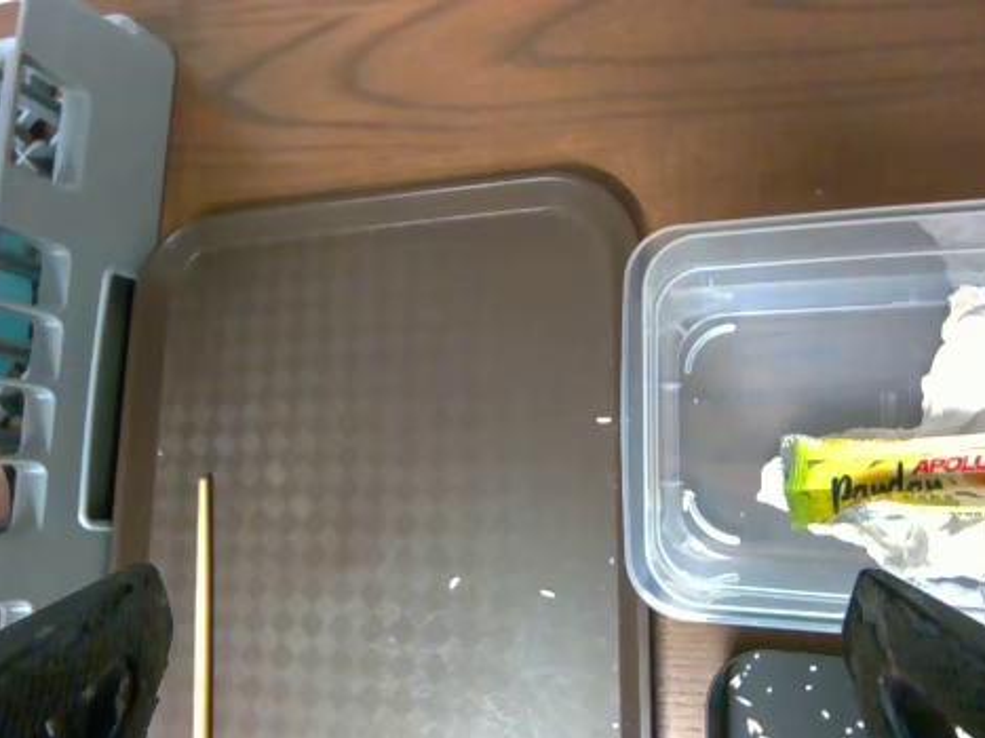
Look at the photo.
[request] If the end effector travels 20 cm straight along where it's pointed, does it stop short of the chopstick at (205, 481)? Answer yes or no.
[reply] yes
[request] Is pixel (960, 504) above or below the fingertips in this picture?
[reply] above
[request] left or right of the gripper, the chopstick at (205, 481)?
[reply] left
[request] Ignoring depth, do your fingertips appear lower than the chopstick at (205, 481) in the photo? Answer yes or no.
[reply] yes
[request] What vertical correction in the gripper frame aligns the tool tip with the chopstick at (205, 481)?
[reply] down 14.8 cm
